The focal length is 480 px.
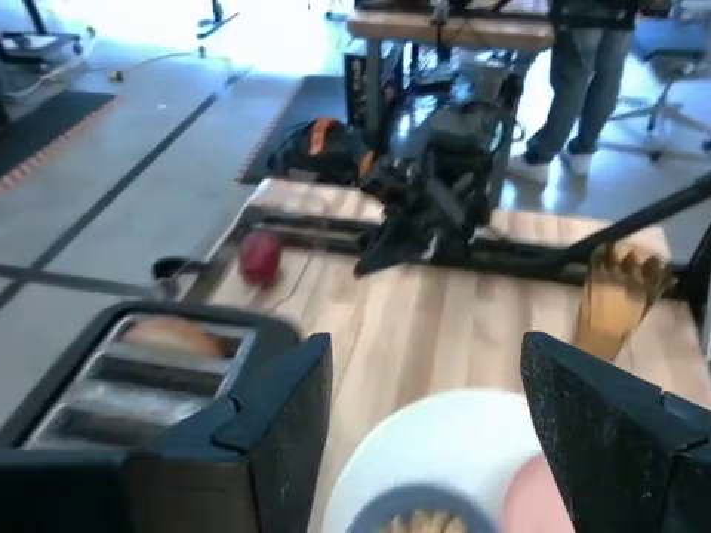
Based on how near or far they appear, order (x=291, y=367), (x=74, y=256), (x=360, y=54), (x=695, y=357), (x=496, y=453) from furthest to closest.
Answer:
1. (x=360, y=54)
2. (x=74, y=256)
3. (x=695, y=357)
4. (x=496, y=453)
5. (x=291, y=367)

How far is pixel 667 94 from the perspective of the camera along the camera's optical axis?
111.25 inches

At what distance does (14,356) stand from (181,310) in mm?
1521

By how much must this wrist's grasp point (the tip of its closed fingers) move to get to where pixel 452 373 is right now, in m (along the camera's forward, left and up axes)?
(0.517, -0.112, -0.121)

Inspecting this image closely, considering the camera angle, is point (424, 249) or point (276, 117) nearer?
point (424, 249)

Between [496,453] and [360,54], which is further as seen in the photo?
[360,54]

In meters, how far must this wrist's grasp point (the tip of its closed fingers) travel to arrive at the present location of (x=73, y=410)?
0.424

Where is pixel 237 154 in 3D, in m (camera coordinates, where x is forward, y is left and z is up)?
(2.606, 0.623, 0.597)

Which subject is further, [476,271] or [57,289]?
[57,289]

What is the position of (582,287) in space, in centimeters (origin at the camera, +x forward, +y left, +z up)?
(73.7, -36.0, -3.4)

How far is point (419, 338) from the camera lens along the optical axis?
673 mm

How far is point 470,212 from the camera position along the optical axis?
689mm

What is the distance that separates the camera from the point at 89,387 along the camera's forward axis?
0.444 metres

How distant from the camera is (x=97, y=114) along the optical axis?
118.37 inches

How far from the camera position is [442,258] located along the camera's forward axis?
78.2cm

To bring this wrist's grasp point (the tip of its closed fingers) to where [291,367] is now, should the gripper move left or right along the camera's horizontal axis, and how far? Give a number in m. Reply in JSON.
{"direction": "left", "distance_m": 0.028}

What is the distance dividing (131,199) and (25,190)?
1.795 feet

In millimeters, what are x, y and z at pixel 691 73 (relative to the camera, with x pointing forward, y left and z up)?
(2594, -1903, 1097)

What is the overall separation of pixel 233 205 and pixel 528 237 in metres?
1.705

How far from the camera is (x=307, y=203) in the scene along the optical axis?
35.19 inches

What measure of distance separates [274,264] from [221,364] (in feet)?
0.940

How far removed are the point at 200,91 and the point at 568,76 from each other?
228.4 centimetres

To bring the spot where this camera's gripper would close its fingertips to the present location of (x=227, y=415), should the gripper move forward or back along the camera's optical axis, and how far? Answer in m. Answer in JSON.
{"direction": "back", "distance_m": 0.040}

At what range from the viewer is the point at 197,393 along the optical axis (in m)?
0.442

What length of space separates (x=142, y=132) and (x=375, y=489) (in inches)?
110.09

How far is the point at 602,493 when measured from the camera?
0.238 ft

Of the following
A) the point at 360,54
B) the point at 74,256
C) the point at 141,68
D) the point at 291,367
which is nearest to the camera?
the point at 291,367
